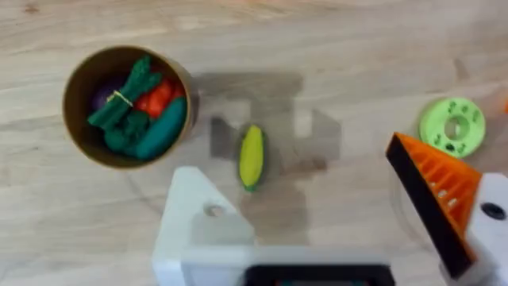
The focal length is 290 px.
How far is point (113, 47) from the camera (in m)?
0.316
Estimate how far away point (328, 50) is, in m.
0.441
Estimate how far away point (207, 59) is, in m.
0.432
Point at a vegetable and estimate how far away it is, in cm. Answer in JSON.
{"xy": [251, 156], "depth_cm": 40.7}
